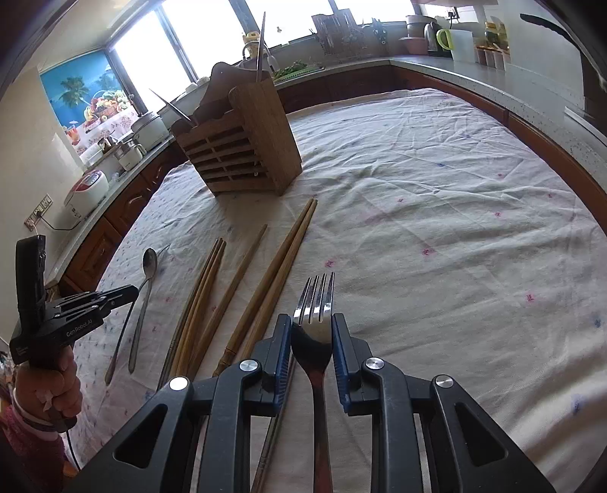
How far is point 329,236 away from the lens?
0.651 ft

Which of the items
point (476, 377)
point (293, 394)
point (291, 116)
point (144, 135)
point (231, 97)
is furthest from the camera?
point (144, 135)

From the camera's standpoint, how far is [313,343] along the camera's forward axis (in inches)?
4.25

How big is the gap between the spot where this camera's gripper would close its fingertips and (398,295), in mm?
61

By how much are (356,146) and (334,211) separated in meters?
0.139

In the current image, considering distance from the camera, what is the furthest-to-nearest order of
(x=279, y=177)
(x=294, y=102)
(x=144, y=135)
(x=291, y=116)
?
(x=144, y=135)
(x=294, y=102)
(x=291, y=116)
(x=279, y=177)

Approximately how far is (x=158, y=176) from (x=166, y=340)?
1368mm

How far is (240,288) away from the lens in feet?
0.634

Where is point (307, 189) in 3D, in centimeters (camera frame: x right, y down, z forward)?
(-0.1, -7.9, 25.5)

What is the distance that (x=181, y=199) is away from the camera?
0.393 metres

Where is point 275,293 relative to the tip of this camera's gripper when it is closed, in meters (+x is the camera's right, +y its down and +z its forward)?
(-0.026, -0.011, 0.044)

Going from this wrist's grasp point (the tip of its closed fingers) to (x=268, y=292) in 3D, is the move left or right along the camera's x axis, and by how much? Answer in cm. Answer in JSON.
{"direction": "left", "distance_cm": 3.3}

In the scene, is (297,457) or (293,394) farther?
(293,394)

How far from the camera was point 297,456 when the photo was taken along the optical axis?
0.317 ft

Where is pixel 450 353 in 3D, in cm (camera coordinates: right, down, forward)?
(8.1, 5.3, 10.7)

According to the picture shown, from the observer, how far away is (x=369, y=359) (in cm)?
8.0

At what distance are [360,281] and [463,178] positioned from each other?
157 mm

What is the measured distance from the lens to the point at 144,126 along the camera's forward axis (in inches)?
49.14

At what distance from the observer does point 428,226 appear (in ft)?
0.552

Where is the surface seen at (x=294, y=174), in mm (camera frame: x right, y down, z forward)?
(-18, -109, 282)

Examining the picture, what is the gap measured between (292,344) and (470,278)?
12.2cm

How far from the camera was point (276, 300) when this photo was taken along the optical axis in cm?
17.2

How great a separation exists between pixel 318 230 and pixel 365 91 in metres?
1.171

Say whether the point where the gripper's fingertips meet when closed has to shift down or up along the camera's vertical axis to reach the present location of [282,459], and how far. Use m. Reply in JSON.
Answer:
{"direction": "down", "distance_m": 0.078}

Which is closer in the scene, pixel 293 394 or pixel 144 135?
pixel 293 394

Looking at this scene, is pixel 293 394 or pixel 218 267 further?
pixel 218 267

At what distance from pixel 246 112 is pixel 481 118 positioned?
1.204 ft
